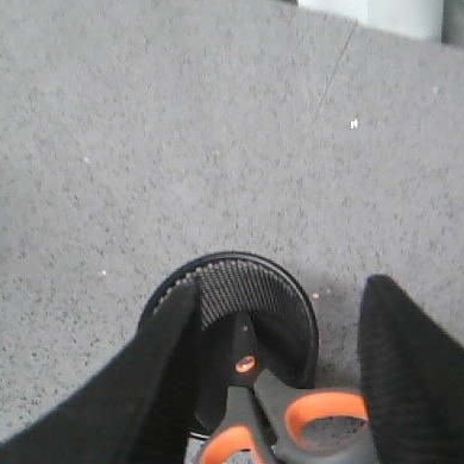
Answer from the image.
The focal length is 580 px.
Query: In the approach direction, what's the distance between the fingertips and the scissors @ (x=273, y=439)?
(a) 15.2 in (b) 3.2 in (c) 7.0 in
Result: b
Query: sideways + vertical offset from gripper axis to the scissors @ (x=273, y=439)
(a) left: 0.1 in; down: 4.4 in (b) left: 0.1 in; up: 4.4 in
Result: a
